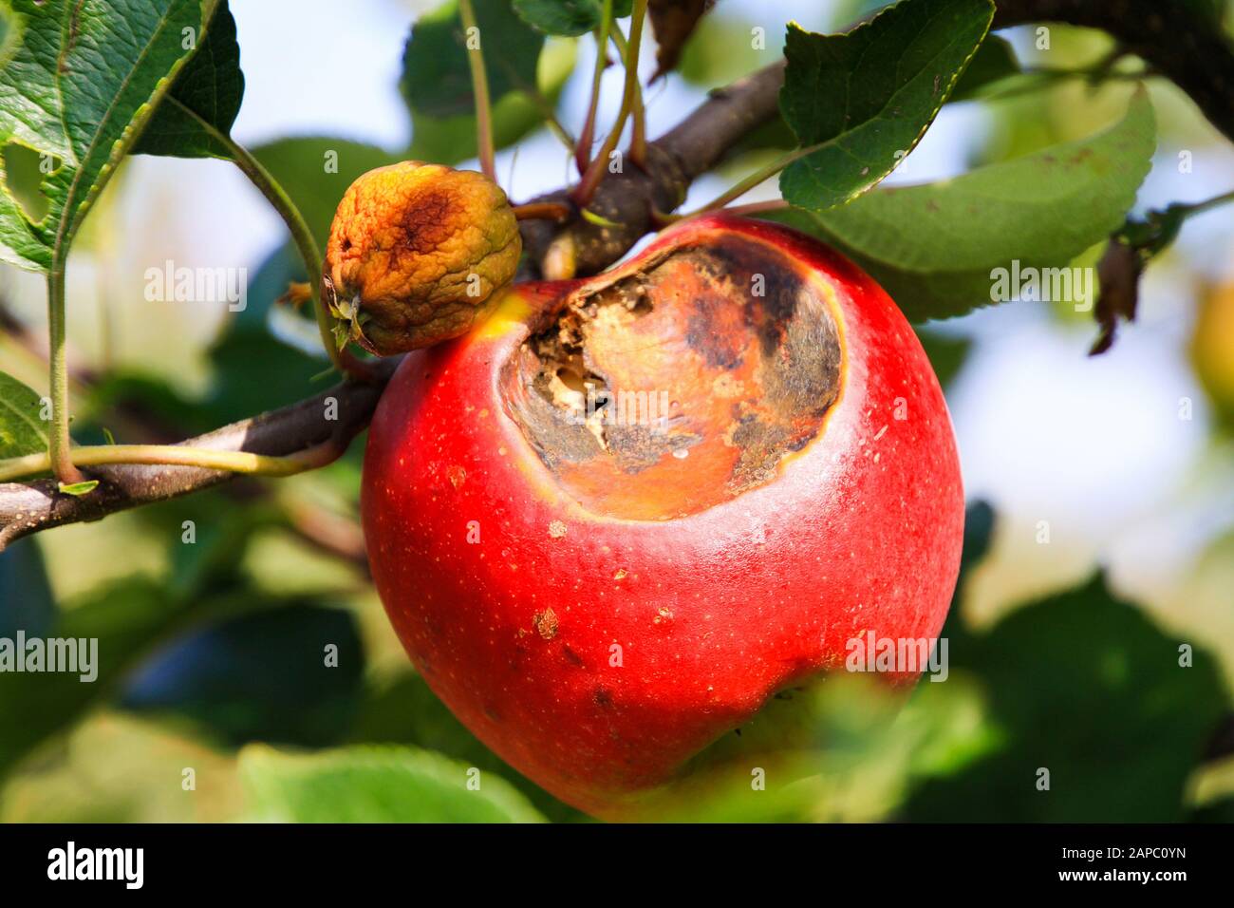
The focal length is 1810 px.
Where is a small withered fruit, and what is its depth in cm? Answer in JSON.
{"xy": [416, 255], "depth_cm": 20.3}
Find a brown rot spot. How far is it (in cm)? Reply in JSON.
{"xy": [680, 379], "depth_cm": 22.2}
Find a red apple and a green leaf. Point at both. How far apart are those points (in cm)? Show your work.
Red apple: pixel (663, 501), depth ~ 20.4 cm
Green leaf: pixel (990, 217), depth ~ 24.1 cm
Offset in the image plane ~ 5.8 cm
Depth offset = 24.1 - 20.4 = 3.7 cm
Total distance = sqrt(offset in the image plane**2 + depth offset**2) = sqrt(5.8**2 + 3.7**2) = 6.9 cm
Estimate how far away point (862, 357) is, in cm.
20.7
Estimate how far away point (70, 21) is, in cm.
19.9
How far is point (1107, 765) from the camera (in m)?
0.291
